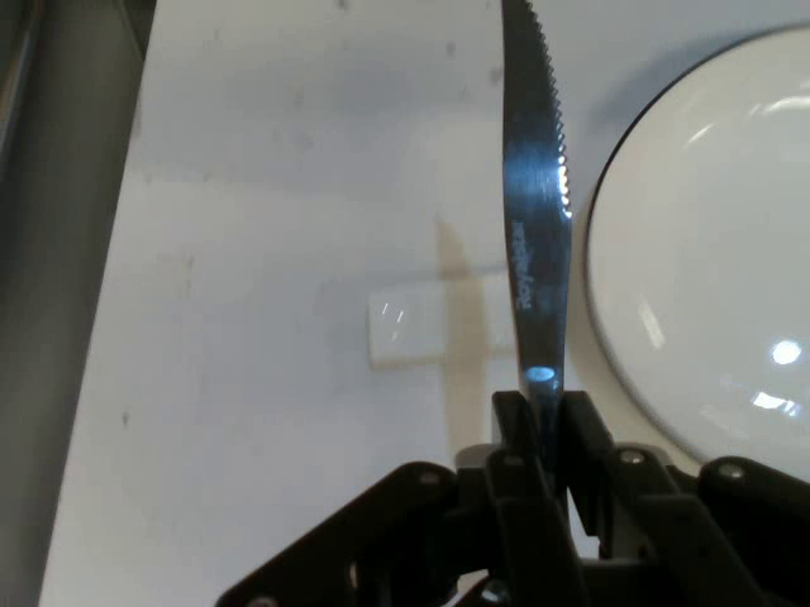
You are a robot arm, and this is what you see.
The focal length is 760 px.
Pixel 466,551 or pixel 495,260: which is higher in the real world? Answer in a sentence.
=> Pixel 466,551 is higher.
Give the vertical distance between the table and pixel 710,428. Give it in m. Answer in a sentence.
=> Its height is 0.017 m.
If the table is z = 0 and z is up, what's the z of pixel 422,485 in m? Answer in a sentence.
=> Its height is 0.197 m.
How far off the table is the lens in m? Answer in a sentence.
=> It's 0.330 m up.
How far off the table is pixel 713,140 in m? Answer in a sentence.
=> Its height is 0.018 m.
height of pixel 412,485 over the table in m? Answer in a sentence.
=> It's 0.197 m up.
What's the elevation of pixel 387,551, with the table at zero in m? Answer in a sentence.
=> It's 0.207 m up.
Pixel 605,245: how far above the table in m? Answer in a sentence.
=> It's 0.032 m up.
